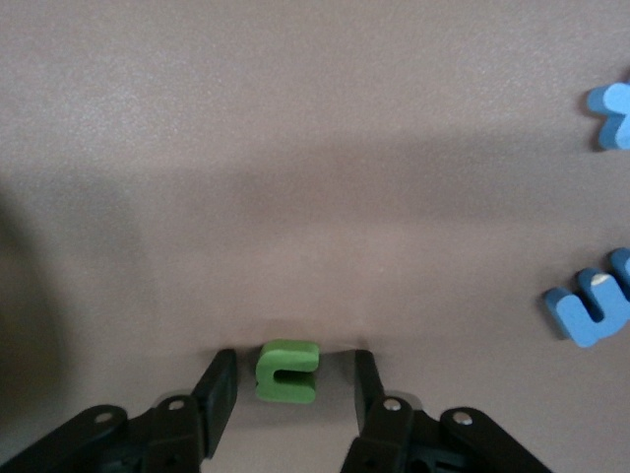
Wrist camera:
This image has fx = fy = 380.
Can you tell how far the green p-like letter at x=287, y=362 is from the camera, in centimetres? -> The camera is 14.4 centimetres from the green p-like letter at x=287, y=362.
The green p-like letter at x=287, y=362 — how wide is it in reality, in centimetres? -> About 2.3 centimetres across.
